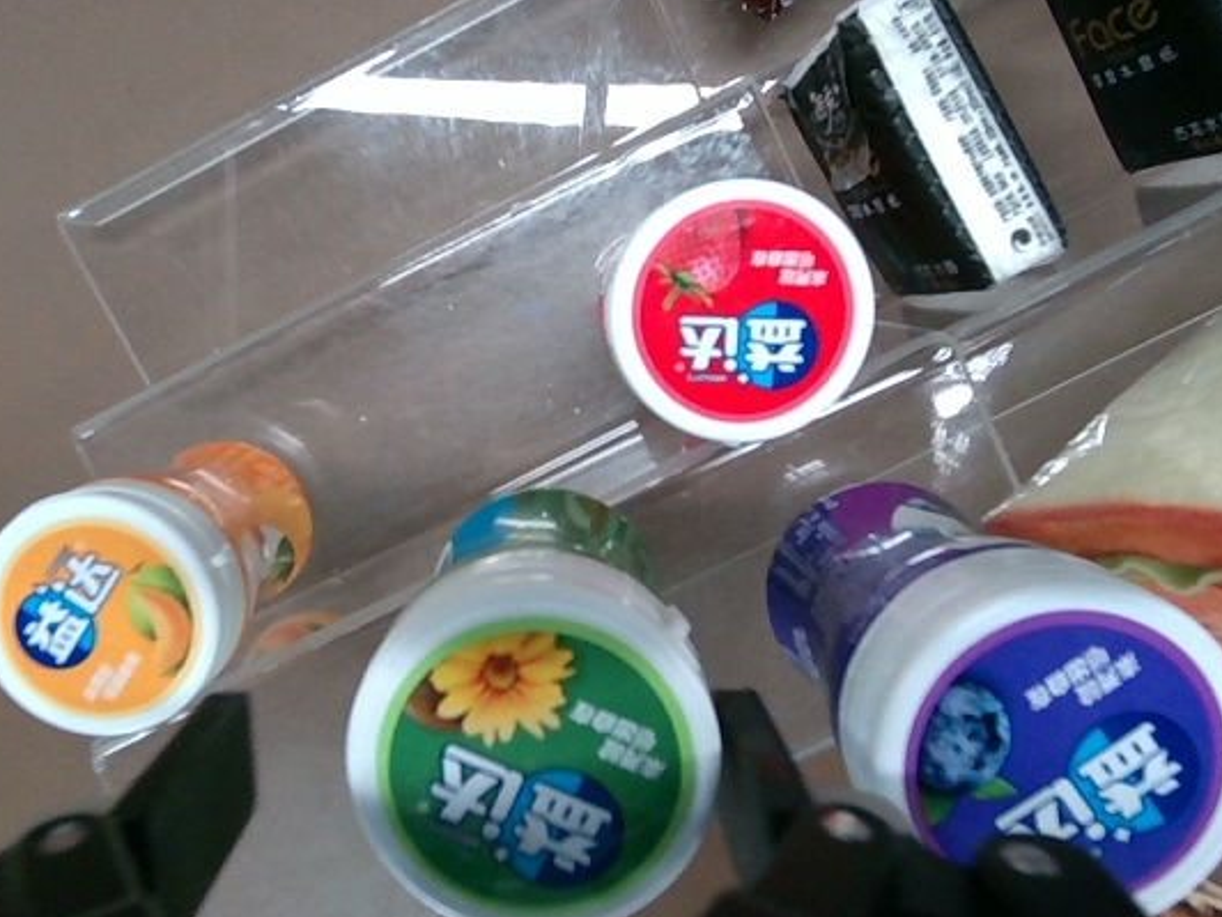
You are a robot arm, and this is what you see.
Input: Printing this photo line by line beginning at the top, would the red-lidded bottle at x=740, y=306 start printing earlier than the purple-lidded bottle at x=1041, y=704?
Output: Yes.
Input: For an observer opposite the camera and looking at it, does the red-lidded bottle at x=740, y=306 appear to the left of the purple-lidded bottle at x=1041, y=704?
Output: No.
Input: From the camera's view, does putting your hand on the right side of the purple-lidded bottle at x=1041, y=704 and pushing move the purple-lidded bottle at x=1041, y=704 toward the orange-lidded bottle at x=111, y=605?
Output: Yes.
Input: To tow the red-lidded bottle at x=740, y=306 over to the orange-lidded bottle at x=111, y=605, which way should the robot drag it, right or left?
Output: Left.
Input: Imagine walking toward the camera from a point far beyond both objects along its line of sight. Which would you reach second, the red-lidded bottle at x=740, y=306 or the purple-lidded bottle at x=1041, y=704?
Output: The purple-lidded bottle.
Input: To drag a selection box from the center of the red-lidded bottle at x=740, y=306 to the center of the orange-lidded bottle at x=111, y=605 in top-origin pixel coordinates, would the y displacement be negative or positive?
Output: Positive.
